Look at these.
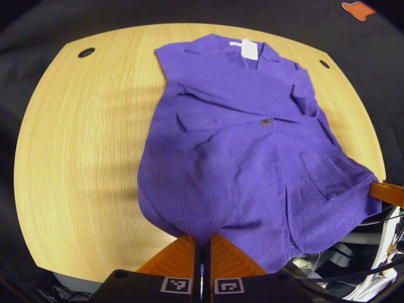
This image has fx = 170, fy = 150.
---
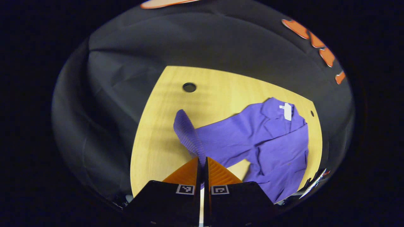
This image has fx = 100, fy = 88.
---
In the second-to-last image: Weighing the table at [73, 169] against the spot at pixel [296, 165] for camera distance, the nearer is the table at [73, 169].
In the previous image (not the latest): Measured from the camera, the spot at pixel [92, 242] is 22 cm away.
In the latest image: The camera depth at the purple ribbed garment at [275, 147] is 29 cm.
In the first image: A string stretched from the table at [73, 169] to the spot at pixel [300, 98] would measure 51 cm.
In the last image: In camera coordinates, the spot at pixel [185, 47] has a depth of 33 cm.
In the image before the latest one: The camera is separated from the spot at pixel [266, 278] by 6 cm.
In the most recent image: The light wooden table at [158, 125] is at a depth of 31 cm.
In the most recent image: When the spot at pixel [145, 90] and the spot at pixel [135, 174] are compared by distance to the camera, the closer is the spot at pixel [135, 174].
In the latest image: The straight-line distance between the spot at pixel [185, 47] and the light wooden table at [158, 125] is 37 cm.
